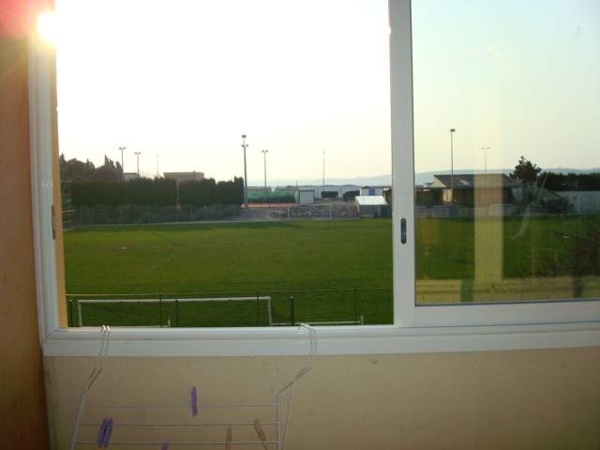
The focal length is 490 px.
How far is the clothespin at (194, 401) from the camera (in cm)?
157.1
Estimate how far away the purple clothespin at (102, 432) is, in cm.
148.2
